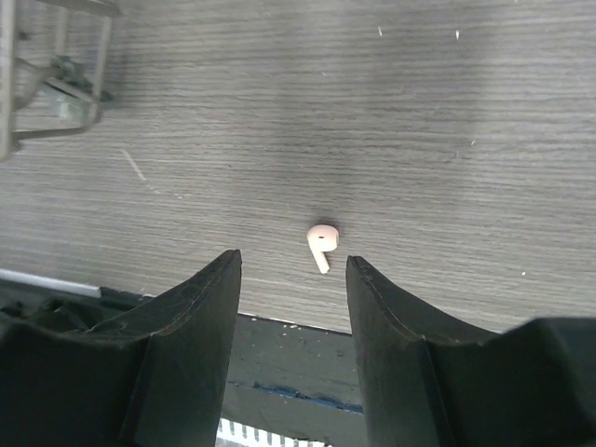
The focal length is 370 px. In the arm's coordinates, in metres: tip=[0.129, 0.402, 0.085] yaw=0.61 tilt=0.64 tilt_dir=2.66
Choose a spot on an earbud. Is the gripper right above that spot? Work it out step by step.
Earbud: at (321, 244)
Spot straight below the gripper: (333, 219)
Gap right in the image ≈ -0.003 m
Gap up in the image ≈ -0.011 m
Image right, in the arm's axes = (cos(yaw), sin(yaw)) = (cos(0.61), sin(0.61)) = (0.820, 0.573)
Image up, in the arm's axes = (-sin(yaw), cos(yaw)) = (-0.573, 0.820)
Move = gap right × image right + gap up × image up = -0.003 × (0.820, 0.573) + (-0.011) × (-0.573, 0.820) = (0.004, -0.011) m
Goal = tip + move = (0.129, 0.402) + (0.004, -0.011) = (0.133, 0.391) m
Distance to move = √(0.004² + (-0.011)²) = 0.012 m
Lined up (within 0.02 m)? 0.012 < 0.02, so yes
